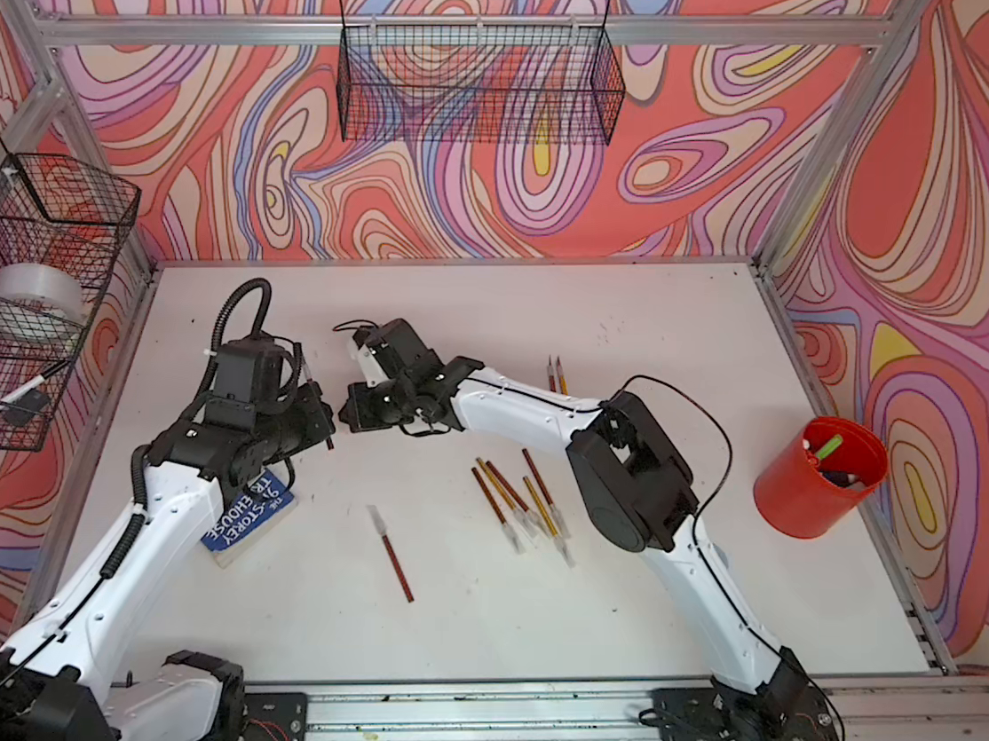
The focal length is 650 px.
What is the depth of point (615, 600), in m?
0.850
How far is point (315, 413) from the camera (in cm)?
72.5
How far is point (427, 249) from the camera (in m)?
1.253
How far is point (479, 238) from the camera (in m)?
1.234
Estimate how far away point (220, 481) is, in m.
0.551
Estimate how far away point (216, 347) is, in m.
0.624
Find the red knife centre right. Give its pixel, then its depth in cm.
(563, 528), 90.0 cm
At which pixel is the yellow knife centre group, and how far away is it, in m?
(478, 461), 0.962 m
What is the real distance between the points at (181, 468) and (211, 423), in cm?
8.4
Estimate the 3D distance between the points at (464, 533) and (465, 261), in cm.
53.9
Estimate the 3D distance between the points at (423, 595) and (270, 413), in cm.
34.4
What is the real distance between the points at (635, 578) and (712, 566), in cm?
25.8
